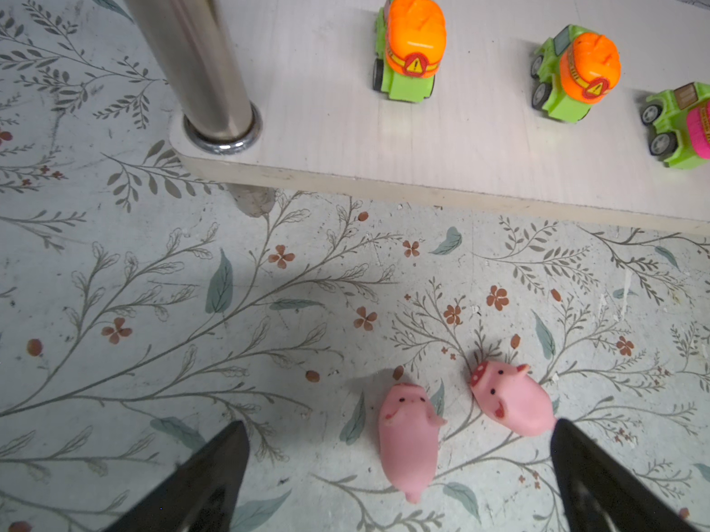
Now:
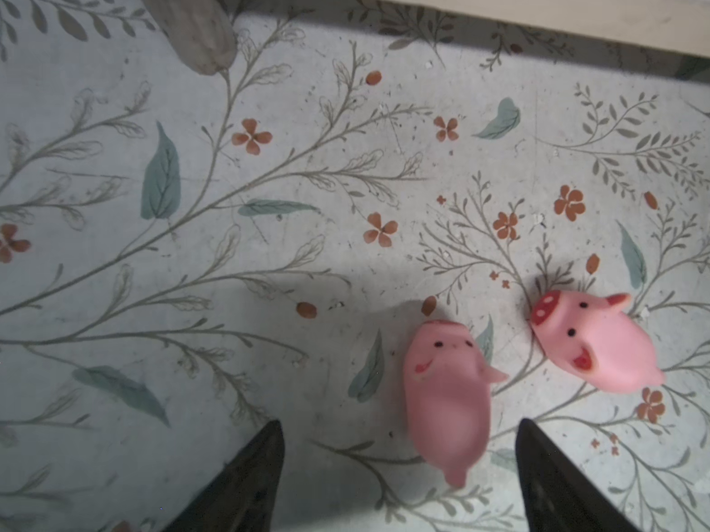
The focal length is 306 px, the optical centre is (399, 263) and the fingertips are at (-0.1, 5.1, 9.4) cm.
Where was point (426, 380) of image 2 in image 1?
[392, 425]
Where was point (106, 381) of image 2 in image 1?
[172, 428]
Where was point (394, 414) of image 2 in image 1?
[372, 454]
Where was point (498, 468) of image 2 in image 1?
[448, 498]
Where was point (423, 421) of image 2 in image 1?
[390, 457]
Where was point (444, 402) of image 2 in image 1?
[404, 442]
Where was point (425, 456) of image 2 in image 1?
[393, 485]
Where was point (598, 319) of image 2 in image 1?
[509, 382]
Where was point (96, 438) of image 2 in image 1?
[161, 470]
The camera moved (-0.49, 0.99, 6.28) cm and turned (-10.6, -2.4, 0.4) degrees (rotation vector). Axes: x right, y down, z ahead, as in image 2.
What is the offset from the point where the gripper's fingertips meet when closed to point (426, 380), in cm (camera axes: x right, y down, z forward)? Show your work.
Match in image 1: (392, 425)
Lens distortion: small, but non-square pixels can throw off triangulation
Estimated depth ≈ 10.1 cm
Right of the camera ≈ 0.9 cm
Down from the camera ≈ 3.6 cm
From the fingertips = (right, down, depth) - fingertips = (0.9, 3.6, 10.1) - (-0.1, 5.1, 9.4) = (1.0, -1.5, 0.7) cm
Would the fingertips close on that exact spot? maybe
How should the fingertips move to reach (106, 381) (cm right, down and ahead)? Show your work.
Match in image 1: (172, 428)
Lens distortion: small
Corrected for the turn = (172, 428) rotated by (10.6, 2.4, -0.4) degrees = (208, 359)
Disparity in x = 208 - 106 = 102 px
Pixels from centre = 208 - 399 = -191 px
Depth = (focal length × move right - pixels from centre × move ahead) / disparity = (306 × (-0.49) - (-191) × 6.28) / 102 = (-149.94 - (-1199.48)) / 102 = 1049.54 / 102 = 10.3 cm
Right of the camera ≈ -9.9 cm
Down from the camera ≈ 3.7 cm
From the fingertips = (right, down, depth) - fingertips = (-9.9, 3.7, 10.3) - (-0.1, 5.1, 9.4) = (-9.8, -1.4, 0.9) cm
Would the fingertips close on that exact spot? no
